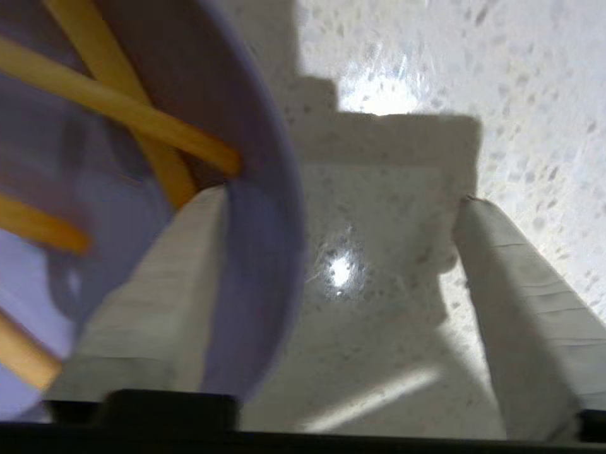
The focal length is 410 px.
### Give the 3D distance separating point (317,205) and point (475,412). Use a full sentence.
Measured in 3D, the distance from point (317,205) to point (475,412) is 0.121 m.

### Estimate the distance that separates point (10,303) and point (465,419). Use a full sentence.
The distance from point (10,303) to point (465,419) is 0.185 m.

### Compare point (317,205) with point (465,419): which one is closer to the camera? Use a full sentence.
In the comparison between point (317,205) and point (465,419), the closer to the camera is point (317,205).

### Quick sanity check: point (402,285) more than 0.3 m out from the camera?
no

